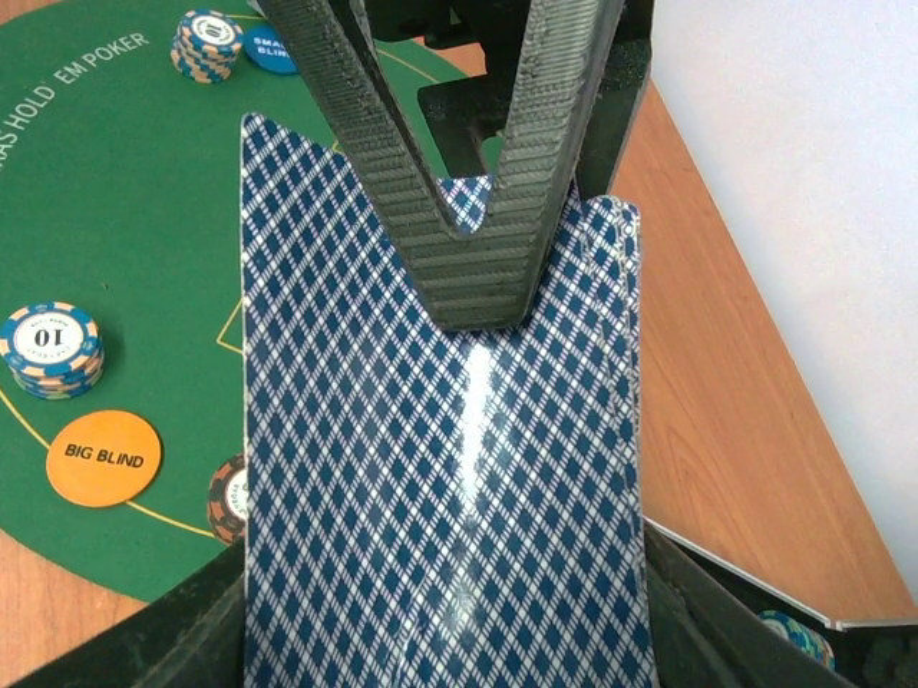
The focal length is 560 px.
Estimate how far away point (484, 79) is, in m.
0.164
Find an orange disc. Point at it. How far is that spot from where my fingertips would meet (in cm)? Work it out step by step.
Where the fingertips would meet: pixel (467, 532), depth ≈ 9.6 cm
Orange disc: pixel (106, 455), depth ≈ 28.1 cm
Forward = object depth - fingertip depth = 28.1 - 9.6 = 18.5 cm
Right of the fingertips ≈ -17.9 cm
Down from the fingertips ≈ 2.5 cm
Distance = √(forward² + right² + down²) = √(18.5² + (-17.9)² + 2.5²) = 25.9 cm
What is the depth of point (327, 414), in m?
0.074
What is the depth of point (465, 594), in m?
0.071
